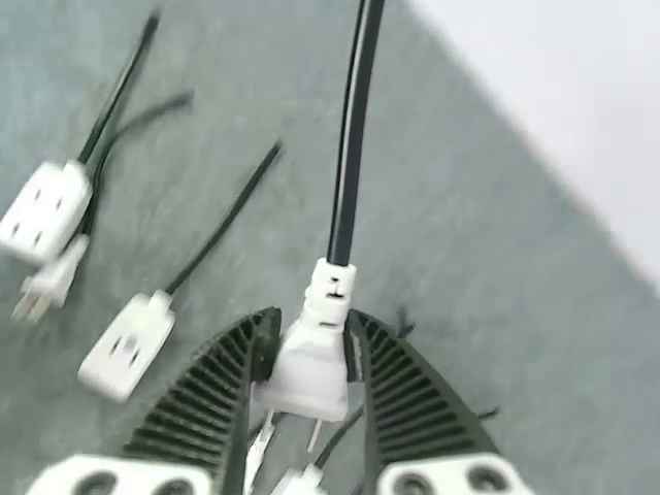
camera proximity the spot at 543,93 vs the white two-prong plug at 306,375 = white two-prong plug at 306,375
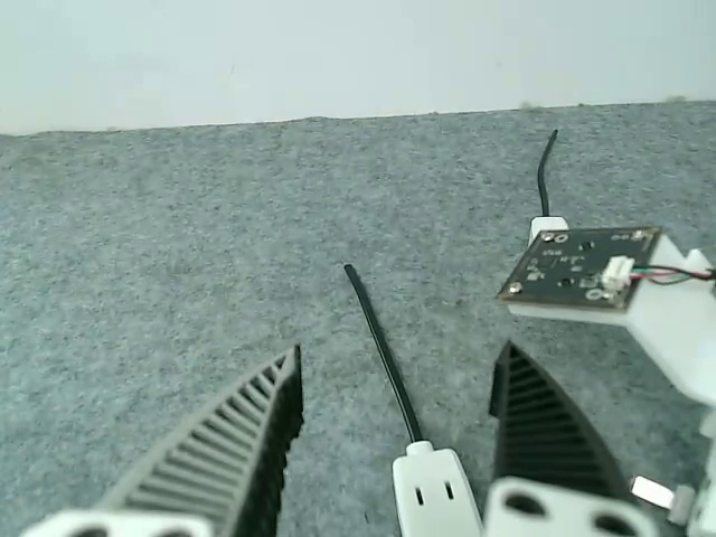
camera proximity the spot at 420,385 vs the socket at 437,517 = socket at 437,517
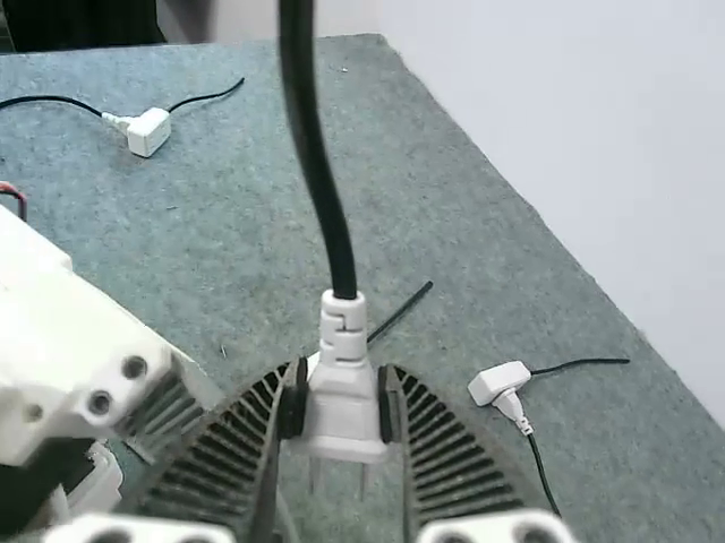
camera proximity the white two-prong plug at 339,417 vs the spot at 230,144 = white two-prong plug at 339,417
